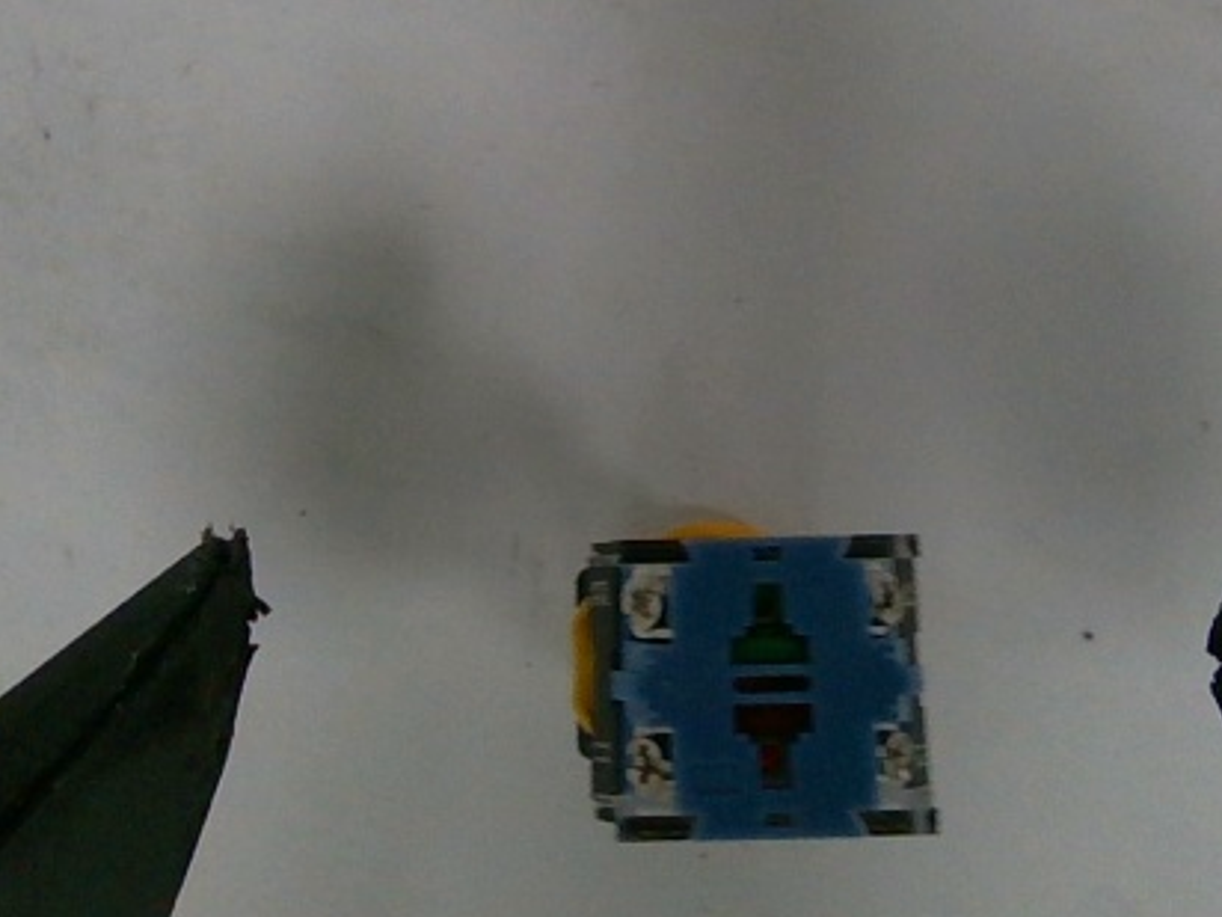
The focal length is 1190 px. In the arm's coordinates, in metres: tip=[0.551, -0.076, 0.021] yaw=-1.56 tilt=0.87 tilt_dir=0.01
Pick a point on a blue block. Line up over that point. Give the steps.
Blue block: pixel (760, 684)
Where the gripper would land: (698, 574)
Error right in the image: about 0.007 m
Error up in the image: about -0.011 m
Image right, in the arm's axes = (cos(yaw), sin(yaw)) = (cos(-1.56), sin(-1.56)) = (0.011, -1.000)
Image up, in the arm's axes = (-sin(yaw), cos(yaw)) = (1.000, 0.011)
Move = error right * image right + error up * image up = 0.007 * (0.011, -1.000) + (-0.011) * (1.000, 0.011) = (-0.011, -0.007) m
Goal = tip + move = (0.551, -0.076) + (-0.011, -0.007) = (0.540, -0.083) m
Distance to move = sqrt((-0.011)^2 + (-0.007)^2) = 0.013 m
Lined up already (within 0.02 m)? 0.013 < 0.02, so yes
